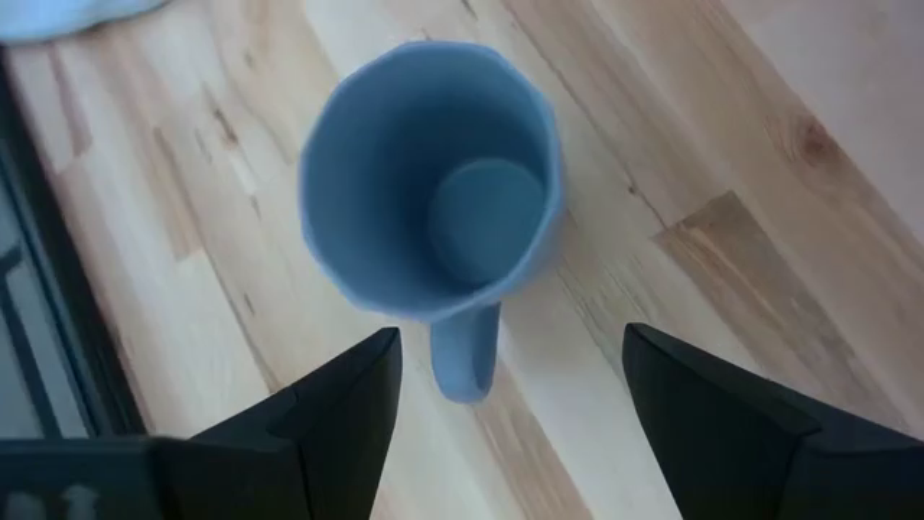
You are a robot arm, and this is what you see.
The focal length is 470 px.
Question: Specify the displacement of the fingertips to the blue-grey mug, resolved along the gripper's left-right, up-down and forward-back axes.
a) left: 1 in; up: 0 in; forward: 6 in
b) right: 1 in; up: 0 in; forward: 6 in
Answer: a)

